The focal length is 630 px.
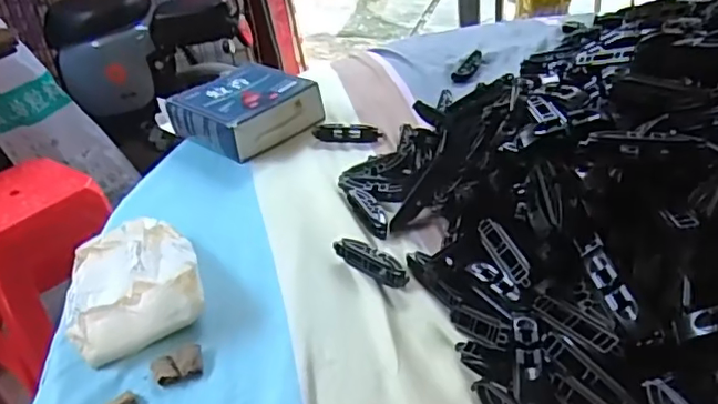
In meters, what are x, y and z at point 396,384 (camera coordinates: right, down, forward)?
(0.026, 0.127, 0.444)

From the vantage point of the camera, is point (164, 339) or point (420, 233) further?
point (420, 233)

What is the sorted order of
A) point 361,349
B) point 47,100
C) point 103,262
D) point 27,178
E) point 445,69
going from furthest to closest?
point 47,100, point 27,178, point 445,69, point 103,262, point 361,349

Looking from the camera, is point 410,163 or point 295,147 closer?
point 410,163

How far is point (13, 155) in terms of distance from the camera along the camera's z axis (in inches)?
91.13

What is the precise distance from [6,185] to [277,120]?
1.11m

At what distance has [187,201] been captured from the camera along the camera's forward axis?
2.292 ft

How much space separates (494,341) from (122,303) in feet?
0.91

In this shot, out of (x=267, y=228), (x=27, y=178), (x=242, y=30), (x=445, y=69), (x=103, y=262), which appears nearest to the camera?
(x=103, y=262)

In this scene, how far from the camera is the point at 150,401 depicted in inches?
17.94

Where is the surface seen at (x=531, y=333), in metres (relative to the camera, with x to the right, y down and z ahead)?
(0.112, 0.085, 0.413)

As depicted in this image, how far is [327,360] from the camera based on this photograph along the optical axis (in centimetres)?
46.8

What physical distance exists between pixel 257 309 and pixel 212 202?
20.1 cm

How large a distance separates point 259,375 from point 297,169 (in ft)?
1.00

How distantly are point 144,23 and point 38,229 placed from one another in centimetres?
112.4

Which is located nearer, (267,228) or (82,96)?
(267,228)

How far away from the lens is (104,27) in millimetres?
2295

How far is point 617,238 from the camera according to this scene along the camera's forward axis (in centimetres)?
44.3

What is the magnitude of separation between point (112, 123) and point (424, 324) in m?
2.23

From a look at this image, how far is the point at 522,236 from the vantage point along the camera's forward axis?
1.601 feet

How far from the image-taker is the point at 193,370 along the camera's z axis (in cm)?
47.2

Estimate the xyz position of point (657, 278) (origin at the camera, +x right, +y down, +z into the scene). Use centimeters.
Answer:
(19.8, 5.0, 42.0)

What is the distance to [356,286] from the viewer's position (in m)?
0.54
